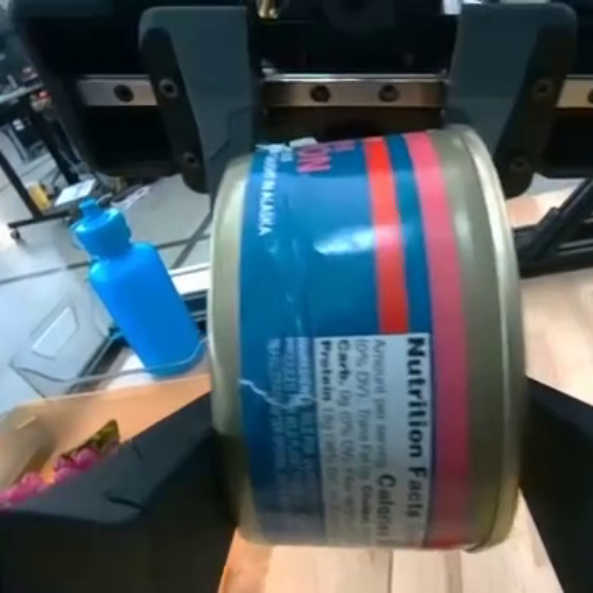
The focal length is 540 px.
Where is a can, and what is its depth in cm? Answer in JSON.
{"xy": [368, 331], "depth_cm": 7.6}
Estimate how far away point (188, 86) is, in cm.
13.5
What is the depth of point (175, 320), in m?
0.56
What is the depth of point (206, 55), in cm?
13.2
